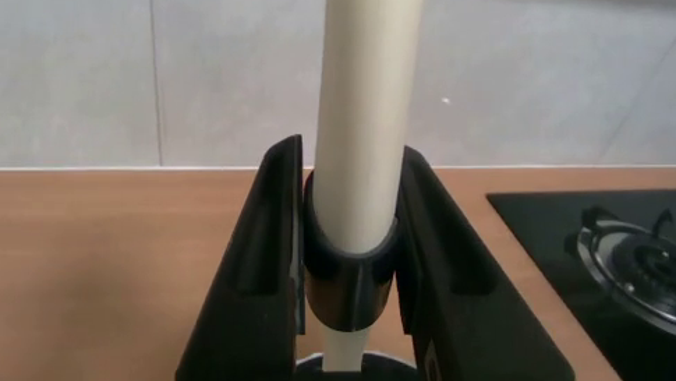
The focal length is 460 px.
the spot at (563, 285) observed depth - 57.6 cm
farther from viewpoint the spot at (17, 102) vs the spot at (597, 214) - The spot at (597, 214)
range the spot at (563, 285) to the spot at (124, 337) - 50.5 cm
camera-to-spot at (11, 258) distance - 44.8 cm
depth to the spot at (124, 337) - 41.8 cm
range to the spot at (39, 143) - 57.2 cm
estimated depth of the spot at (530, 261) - 61.0 cm
